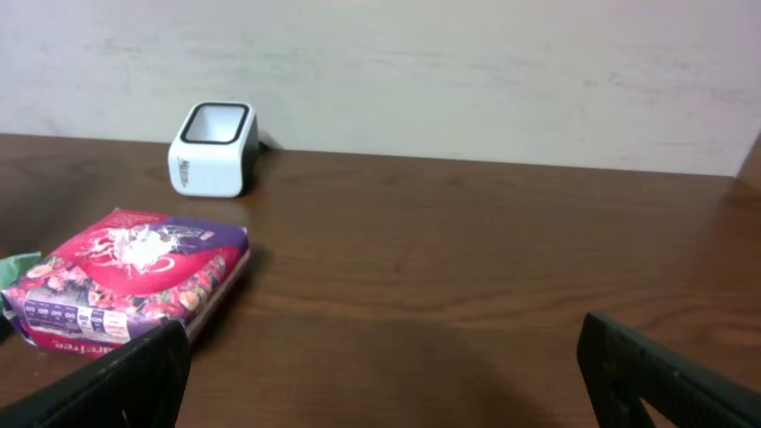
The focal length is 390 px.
**Question:** How far is it from the fingertips to the packet (metres)? Number only.
**Answer:** 0.246

